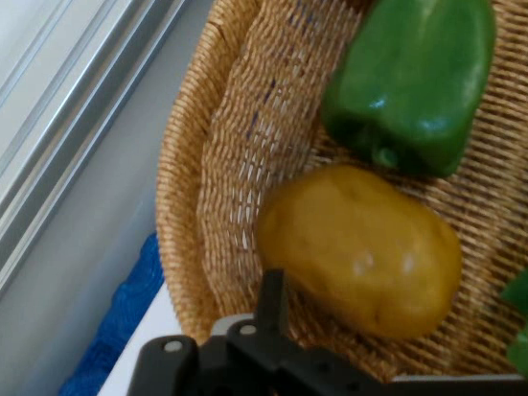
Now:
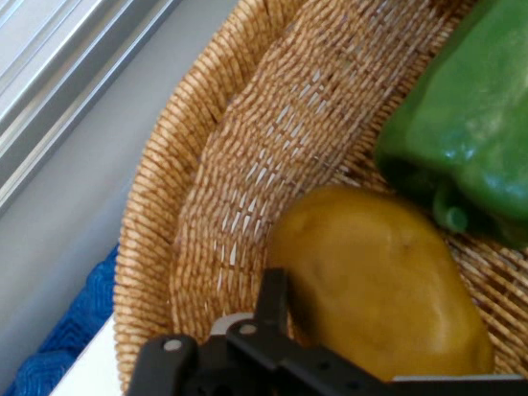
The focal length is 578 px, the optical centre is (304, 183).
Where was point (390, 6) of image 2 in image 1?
[316, 15]
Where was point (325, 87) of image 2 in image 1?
[282, 90]
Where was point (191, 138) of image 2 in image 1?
[191, 148]
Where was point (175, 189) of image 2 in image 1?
[189, 190]
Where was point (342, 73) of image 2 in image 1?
[293, 76]
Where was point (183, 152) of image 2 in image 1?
[188, 160]
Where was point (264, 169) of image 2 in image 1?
[251, 166]
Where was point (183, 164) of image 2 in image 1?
[190, 169]
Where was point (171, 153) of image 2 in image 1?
[179, 162]
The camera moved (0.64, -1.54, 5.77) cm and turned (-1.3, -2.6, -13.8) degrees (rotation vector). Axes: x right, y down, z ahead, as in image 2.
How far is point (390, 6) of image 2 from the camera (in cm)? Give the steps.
Same point in image 1: (316, 15)
Lens distortion: small
With the camera's turn undone = (316, 15) rotated by (1.3, 2.6, 13.8) degrees = (384, 11)
Shift in x = 384 - 390 = -6 px, too small to triangulate
Depth ≈ 23.3 cm
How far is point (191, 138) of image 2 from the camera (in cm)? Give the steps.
Same point in image 1: (191, 148)
Lens distortion: small
With the camera's turn undone = (191, 148) rotated by (1.3, 2.6, 13.8) degrees = (231, 113)
Shift in x = 231 - 191 = 40 px
Pixels from centre = 231 - 304 = -73 px
Depth = (focal length * move right - pixels from centre * move ahead) / shift = (578 * 0.64 - (-73) * 5.77) / 40 = (369.92 - (-421.21)) / 40 = 791.13 / 40 = 19.8 cm
